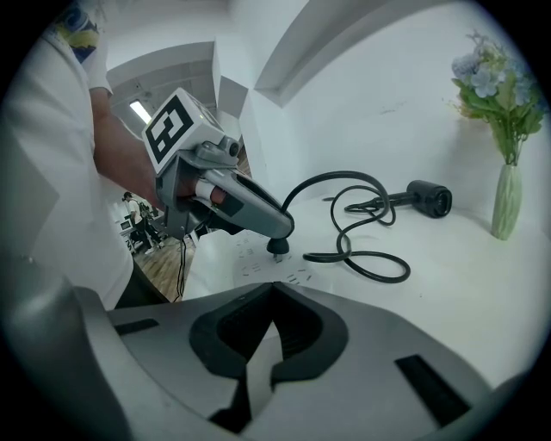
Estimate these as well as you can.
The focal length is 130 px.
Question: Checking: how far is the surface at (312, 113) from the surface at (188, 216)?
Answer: roughly 0.718 m

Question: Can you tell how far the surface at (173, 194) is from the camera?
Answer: roughly 0.102 m

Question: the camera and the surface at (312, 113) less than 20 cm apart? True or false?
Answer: false

